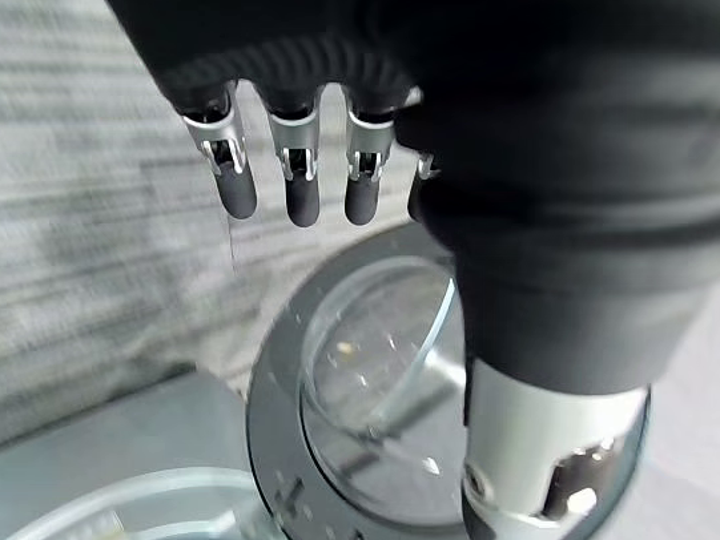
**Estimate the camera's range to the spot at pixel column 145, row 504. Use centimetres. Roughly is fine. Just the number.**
47

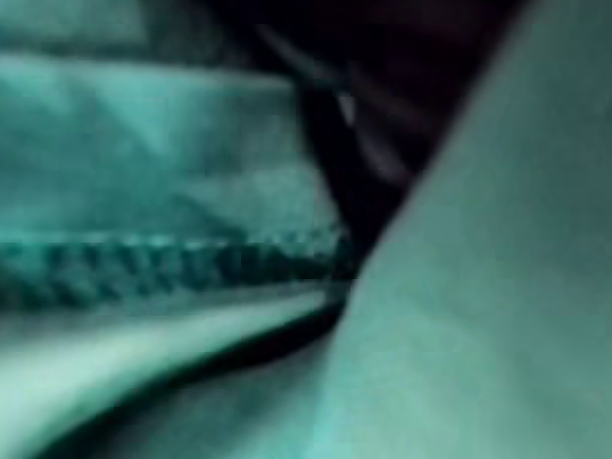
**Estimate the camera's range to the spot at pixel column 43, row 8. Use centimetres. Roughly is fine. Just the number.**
8

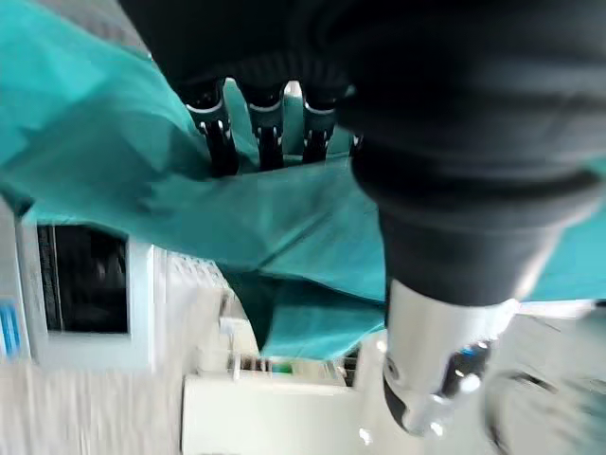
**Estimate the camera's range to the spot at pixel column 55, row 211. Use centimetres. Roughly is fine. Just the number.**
16

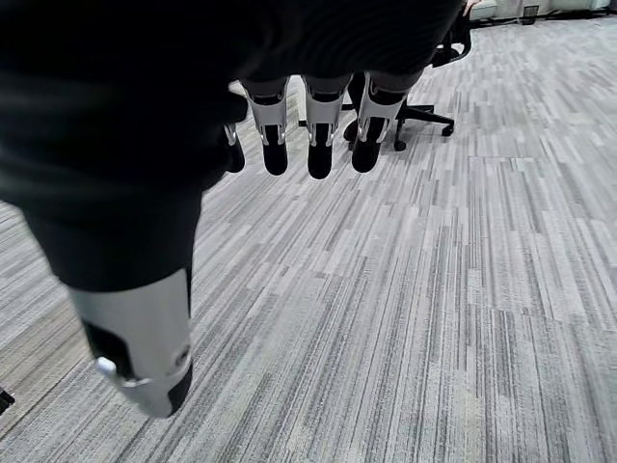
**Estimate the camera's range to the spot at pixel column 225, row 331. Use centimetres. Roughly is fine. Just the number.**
83

